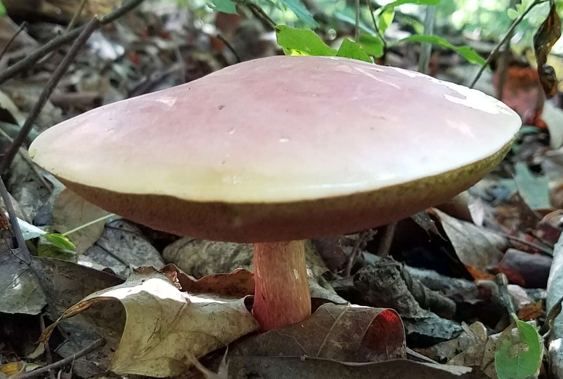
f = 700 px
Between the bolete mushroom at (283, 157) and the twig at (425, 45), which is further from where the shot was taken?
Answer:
The twig is the farther one.
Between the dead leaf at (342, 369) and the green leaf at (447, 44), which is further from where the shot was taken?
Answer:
The green leaf is the farther one.
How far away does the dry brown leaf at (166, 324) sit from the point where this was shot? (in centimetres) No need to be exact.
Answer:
Roughly 19 centimetres from the viewpoint.
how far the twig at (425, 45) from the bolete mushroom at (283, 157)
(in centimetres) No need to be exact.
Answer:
Close to 19 centimetres.
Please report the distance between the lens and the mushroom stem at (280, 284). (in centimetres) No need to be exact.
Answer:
20 centimetres from the camera.
